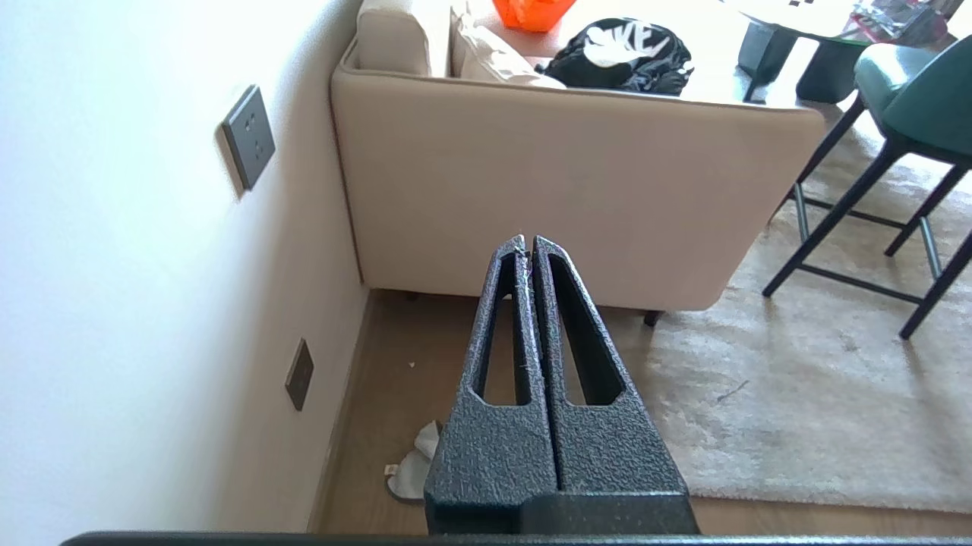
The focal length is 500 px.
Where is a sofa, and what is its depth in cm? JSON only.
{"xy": [563, 189], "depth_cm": 93.6}
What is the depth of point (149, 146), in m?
0.39
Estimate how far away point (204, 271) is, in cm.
47.8
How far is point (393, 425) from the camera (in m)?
1.12
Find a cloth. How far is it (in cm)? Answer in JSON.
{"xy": [415, 465], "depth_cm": 101.7}
